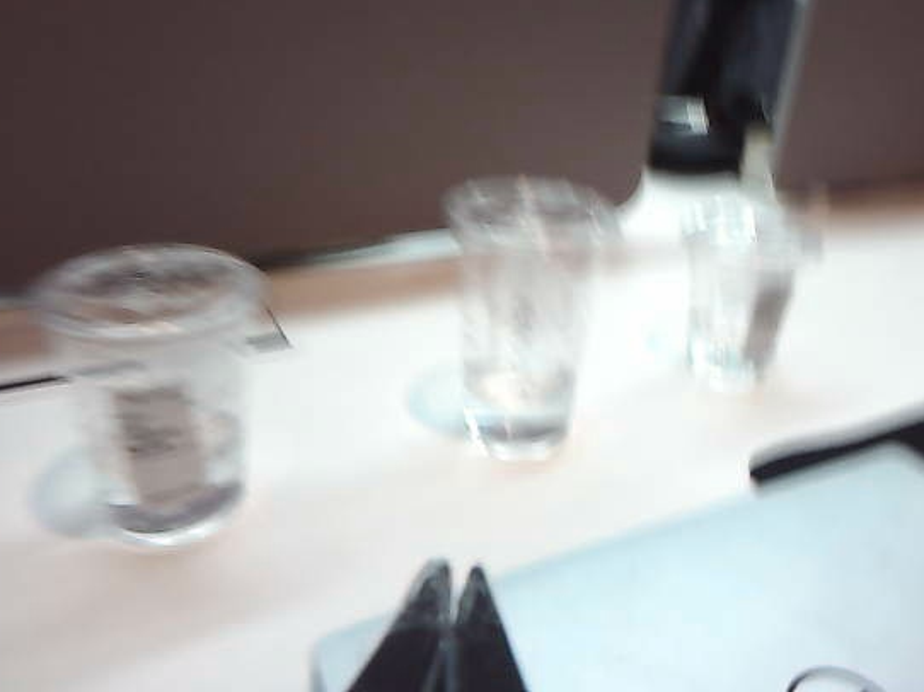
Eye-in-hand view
The coffee cup at pixel (524, 314) appears at a camera distance of 42.8 centimeters.
